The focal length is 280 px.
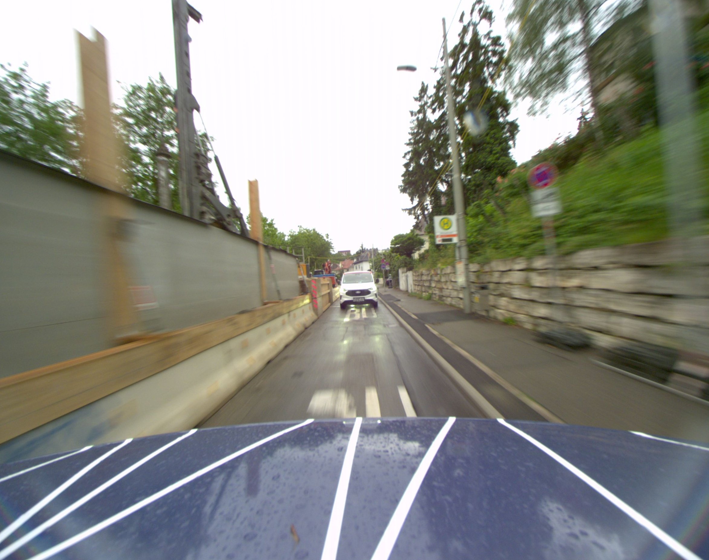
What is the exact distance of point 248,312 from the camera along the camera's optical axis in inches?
238

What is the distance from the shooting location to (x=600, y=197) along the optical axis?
5429 mm

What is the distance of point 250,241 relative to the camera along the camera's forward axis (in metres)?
6.81

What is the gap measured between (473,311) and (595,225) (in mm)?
4412

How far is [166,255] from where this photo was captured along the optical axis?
361cm

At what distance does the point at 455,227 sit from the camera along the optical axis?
890cm

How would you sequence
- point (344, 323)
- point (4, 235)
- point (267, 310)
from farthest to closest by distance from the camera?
point (344, 323)
point (267, 310)
point (4, 235)

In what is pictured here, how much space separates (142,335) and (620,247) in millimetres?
6492

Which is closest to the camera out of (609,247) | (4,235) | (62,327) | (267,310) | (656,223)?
(4,235)

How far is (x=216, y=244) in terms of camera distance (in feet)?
16.0

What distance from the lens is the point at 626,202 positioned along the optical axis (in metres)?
4.83

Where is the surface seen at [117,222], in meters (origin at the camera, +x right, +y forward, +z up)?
(-2.48, 2.94, 0.61)

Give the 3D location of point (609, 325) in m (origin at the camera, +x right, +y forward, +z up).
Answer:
(3.81, 4.03, -0.68)

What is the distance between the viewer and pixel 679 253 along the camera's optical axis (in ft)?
10.6

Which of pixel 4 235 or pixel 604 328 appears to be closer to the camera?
pixel 4 235

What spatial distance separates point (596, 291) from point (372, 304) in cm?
1227

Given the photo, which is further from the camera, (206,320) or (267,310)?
(267,310)

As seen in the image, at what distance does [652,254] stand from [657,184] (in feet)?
6.49

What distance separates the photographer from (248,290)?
6.03m

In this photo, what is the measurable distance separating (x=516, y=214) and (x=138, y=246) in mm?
10872

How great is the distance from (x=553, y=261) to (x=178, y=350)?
650 centimetres

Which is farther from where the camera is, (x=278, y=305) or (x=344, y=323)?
(x=344, y=323)

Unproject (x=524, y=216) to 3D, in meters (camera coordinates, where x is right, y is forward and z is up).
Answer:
(5.48, 8.79, 2.05)
